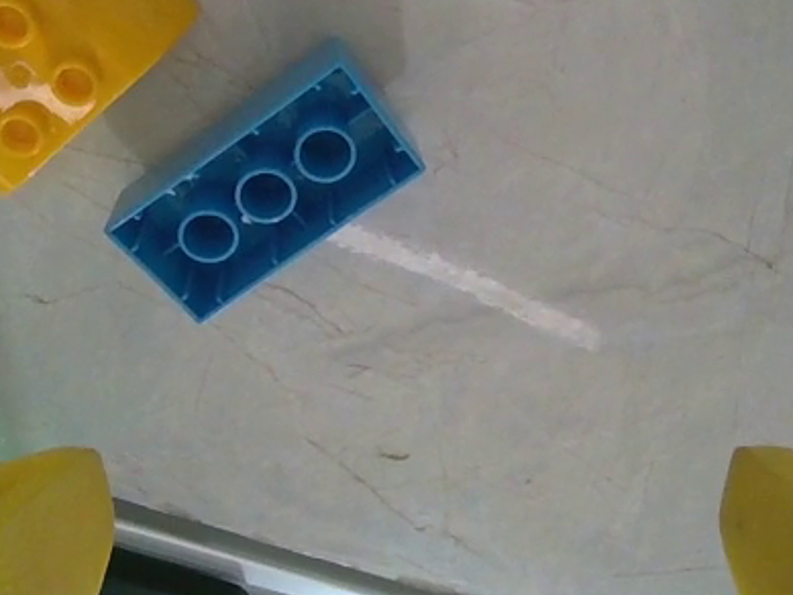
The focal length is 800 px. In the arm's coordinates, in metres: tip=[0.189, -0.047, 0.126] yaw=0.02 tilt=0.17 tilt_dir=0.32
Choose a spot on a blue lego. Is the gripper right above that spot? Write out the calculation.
Blue lego: pixel (314, 147)
Going straight down, the gripper lands at: (344, 188)
Gap right in the picture ≈ -0.006 m
Gap up in the picture ≈ 0.008 m
Picture right, in the arm's axes = (cos(yaw), sin(yaw)) = (cos(0.02), sin(0.02)) = (1.000, 0.020)
Picture up, in the arm's axes = (-sin(yaw), cos(yaw)) = (-0.020, 1.000)
Move = gap right × picture right + gap up × picture up = -0.006 × (1.000, 0.020) + 0.008 × (-0.020, 1.000) = (-0.006, 0.008) m
Goal = tip + move = (0.189, -0.047) + (-0.006, 0.008) = (0.183, -0.039) m
Distance to move = √((-0.006)² + 0.008²) = 0.010 m
Lined up (within 0.02 m)? 0.010 < 0.02, so yes
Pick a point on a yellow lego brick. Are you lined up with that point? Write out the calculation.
Yellow lego brick: pixel (84, 11)
Going straight down, the gripper lands at: (344, 188)
Gap right in the picture ≈ -0.049 m
Gap up in the picture ≈ 0.039 m
Picture right, in the arm's axes = (cos(yaw), sin(yaw)) = (cos(0.02), sin(0.02)) = (1.000, 0.020)
Picture up, in the arm's axes = (-sin(yaw), cos(yaw)) = (-0.020, 1.000)
Move = gap right × picture right + gap up × picture up = -0.049 × (1.000, 0.020) + 0.039 × (-0.020, 1.000) = (-0.050, 0.038) m
Goal = tip + move = (0.189, -0.047) + (-0.050, 0.038) = (0.139, -0.009) m
Distance to move = √((-0.050)² + 0.038²) = 0.063 m
Lined up (within 0.02 m)? 0.063 ≥ 0.02, so no
